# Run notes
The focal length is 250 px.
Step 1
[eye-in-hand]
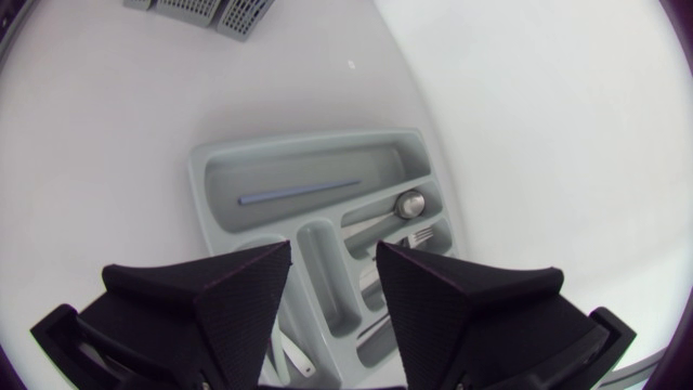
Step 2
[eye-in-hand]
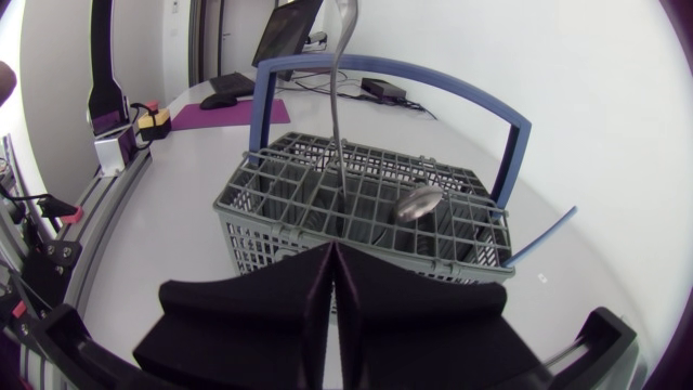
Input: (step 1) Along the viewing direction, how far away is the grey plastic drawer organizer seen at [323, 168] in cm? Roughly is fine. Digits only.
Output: 32
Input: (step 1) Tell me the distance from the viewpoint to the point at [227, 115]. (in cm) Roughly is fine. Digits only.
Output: 25
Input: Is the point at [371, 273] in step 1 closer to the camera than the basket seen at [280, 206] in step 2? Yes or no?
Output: No.
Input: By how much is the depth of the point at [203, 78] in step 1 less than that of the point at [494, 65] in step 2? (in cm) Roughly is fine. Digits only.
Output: 35
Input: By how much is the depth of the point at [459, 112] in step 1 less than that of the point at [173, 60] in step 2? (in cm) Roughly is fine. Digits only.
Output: 148
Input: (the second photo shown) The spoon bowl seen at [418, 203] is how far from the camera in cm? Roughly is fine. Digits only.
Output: 15
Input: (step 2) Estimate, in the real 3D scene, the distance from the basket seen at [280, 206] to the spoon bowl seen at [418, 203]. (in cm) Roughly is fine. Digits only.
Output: 9
